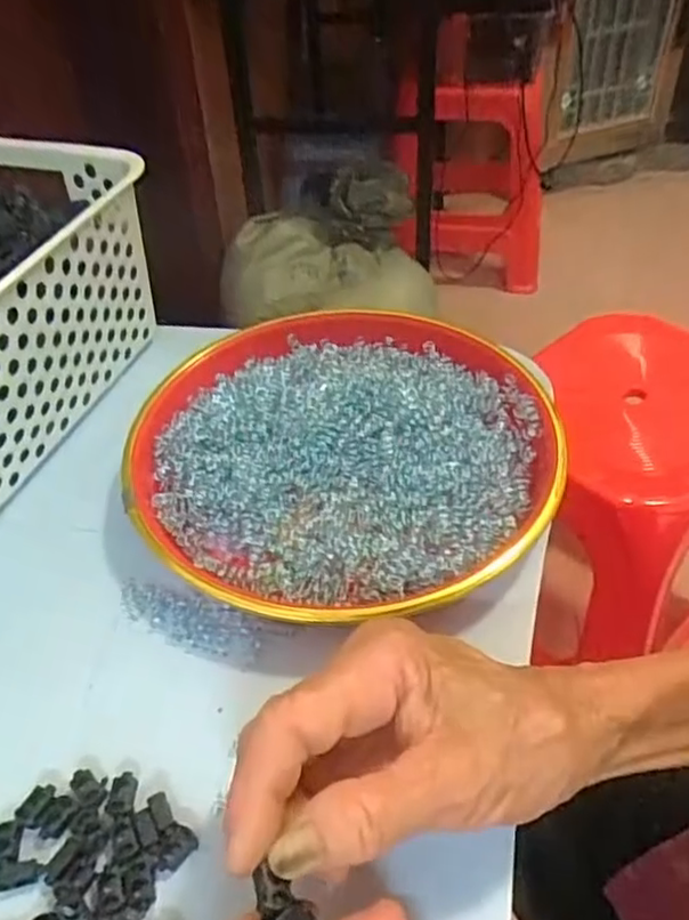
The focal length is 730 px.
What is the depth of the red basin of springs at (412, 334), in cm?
37.5
